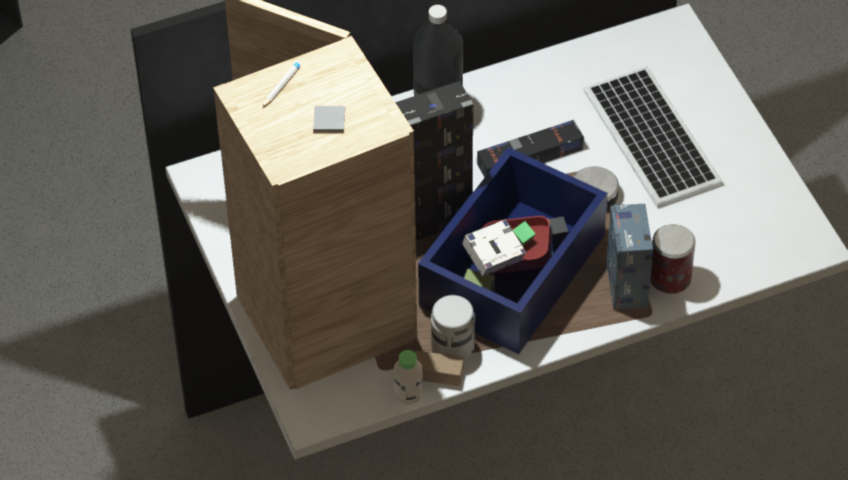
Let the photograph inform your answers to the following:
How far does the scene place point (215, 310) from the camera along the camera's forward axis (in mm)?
5237

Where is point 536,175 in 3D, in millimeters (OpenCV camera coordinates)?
(196, -113, 4599)

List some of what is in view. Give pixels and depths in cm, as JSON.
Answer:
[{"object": "box", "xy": [629, 256], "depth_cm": 442.2}, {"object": "can", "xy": [672, 258], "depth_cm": 447.5}]

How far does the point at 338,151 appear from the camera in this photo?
4052mm

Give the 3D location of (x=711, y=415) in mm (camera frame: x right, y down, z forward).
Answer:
(598, 365, 5477)

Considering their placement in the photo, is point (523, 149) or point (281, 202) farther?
point (523, 149)

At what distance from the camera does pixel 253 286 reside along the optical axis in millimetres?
4407

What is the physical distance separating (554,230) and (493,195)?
12.4 cm

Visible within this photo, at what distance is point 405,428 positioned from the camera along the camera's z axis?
5464 millimetres

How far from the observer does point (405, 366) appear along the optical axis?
4349 mm

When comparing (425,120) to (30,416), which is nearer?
(425,120)

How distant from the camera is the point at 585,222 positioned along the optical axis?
4.505 meters

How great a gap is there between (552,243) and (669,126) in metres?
0.368

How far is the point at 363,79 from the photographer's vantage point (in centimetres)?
414.2

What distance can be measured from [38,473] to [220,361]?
0.442 meters

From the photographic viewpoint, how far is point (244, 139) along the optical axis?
4.069m

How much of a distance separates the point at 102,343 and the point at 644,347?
3.779 feet

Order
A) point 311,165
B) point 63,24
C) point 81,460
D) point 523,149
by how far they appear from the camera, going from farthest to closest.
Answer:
point 63,24 → point 81,460 → point 523,149 → point 311,165
